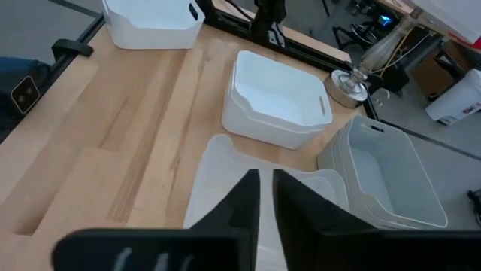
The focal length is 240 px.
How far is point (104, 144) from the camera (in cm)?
37.0
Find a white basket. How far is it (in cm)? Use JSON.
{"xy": [273, 121], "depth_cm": 43.6}
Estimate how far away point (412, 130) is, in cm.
249.3
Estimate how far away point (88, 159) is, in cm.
34.8
